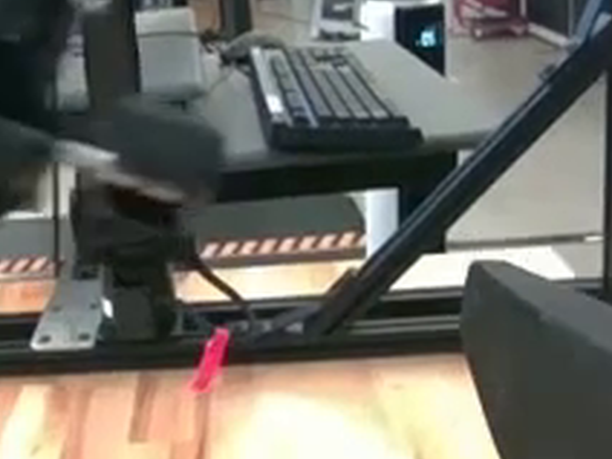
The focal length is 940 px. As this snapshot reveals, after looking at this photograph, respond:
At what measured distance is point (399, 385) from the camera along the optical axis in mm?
683

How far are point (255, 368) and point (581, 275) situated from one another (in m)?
0.282

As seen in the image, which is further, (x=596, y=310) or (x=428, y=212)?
(x=428, y=212)

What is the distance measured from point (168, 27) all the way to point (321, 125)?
1.329ft

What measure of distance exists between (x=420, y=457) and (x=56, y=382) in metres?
0.266

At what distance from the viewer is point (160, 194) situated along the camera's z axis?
0.305 m

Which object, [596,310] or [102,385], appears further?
[102,385]

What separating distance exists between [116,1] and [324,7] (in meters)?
3.159

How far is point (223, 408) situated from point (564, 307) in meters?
0.577

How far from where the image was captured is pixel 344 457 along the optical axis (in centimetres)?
60.5

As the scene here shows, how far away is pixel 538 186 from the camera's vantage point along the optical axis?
3269mm

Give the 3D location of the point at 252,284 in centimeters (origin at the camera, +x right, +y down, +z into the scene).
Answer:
(-4.9, 4.6, 81.5)

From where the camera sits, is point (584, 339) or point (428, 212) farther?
point (428, 212)

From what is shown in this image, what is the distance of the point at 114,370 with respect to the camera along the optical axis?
2.310ft

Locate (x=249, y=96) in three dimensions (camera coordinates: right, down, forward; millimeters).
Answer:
(-74, -169, 1191)

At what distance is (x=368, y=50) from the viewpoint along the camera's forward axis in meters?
1.366

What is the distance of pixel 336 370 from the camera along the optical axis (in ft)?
2.297

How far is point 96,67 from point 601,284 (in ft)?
1.308

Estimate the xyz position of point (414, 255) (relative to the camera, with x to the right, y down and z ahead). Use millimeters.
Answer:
(73, 17, 700)

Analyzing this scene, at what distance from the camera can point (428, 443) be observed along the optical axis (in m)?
0.618

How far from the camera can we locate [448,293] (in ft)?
2.499
